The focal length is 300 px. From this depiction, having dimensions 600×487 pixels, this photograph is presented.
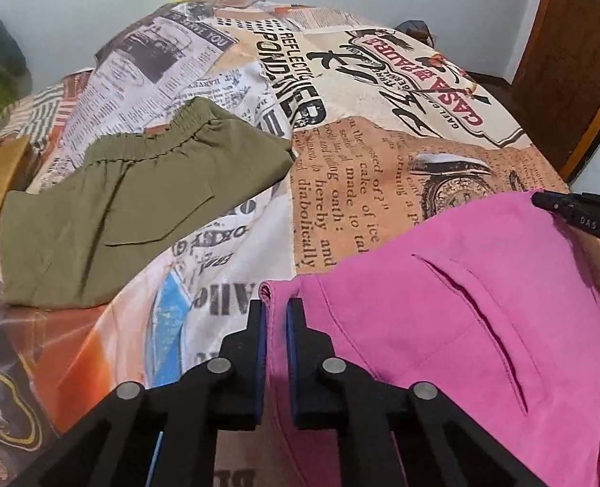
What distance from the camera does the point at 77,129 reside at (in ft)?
1.061

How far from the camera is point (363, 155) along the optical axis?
0.211 meters

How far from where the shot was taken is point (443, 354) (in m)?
0.108

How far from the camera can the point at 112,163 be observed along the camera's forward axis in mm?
273

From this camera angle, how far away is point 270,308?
4.84 inches

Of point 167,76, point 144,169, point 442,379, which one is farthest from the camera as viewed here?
point 167,76

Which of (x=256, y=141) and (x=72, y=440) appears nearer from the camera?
(x=72, y=440)

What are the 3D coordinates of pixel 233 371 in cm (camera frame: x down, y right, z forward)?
(3.6, -1.8, 7.5)

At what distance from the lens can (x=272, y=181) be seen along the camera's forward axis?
24.0cm

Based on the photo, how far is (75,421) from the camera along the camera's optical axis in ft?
0.448

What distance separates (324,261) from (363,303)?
0.046 m

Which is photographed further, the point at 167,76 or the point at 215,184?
the point at 167,76

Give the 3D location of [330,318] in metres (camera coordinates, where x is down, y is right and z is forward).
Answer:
(0.032, 0.013, 0.123)

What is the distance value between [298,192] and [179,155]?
7.28 inches

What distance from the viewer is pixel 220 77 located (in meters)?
0.372

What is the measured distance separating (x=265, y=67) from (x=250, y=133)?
18.6 centimetres

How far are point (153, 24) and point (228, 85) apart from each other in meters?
0.244

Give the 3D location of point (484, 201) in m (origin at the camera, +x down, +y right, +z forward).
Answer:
(-0.032, 0.147, 0.200)

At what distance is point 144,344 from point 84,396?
0.247 feet

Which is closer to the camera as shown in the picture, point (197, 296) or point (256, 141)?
point (197, 296)

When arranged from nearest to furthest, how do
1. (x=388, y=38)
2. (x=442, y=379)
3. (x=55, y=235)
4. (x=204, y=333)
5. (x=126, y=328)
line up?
(x=442, y=379), (x=204, y=333), (x=126, y=328), (x=55, y=235), (x=388, y=38)

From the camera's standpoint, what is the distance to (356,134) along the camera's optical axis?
0.234 meters
